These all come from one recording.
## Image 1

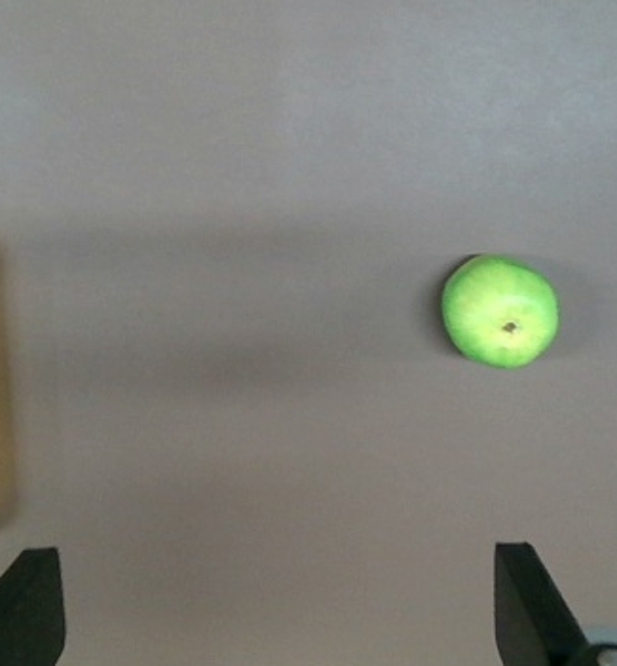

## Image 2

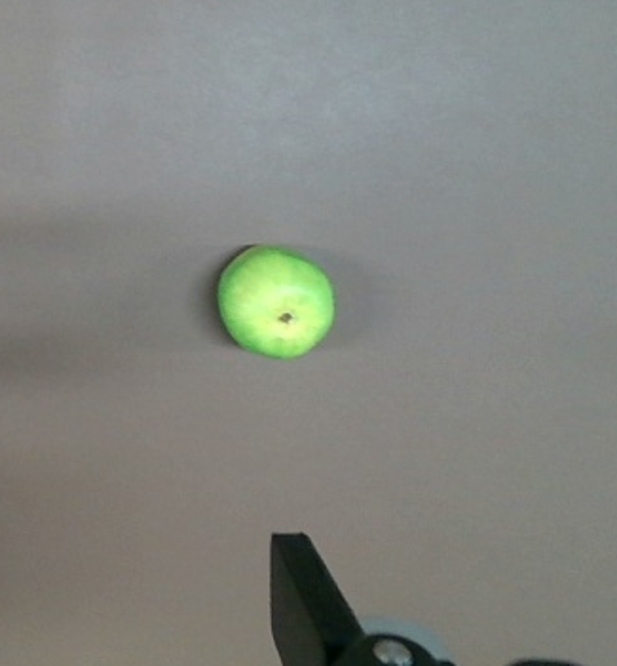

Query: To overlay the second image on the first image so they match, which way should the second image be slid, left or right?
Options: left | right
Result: right
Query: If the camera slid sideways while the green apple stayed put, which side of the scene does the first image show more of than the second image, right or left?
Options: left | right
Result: left
